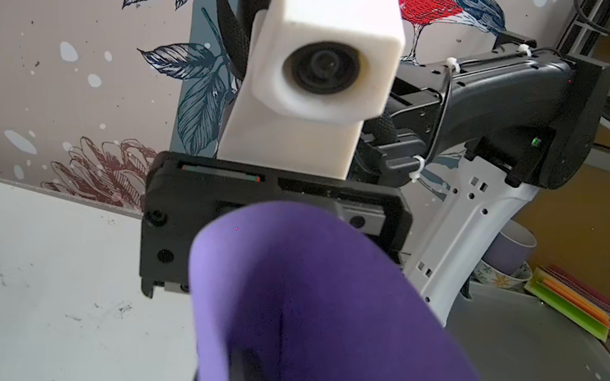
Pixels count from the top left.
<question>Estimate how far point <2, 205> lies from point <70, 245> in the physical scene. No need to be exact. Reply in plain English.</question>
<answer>It comes to 14 cm.</answer>
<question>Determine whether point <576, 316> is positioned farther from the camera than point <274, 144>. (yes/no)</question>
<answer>yes</answer>
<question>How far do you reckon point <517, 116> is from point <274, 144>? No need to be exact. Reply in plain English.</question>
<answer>30 cm</answer>
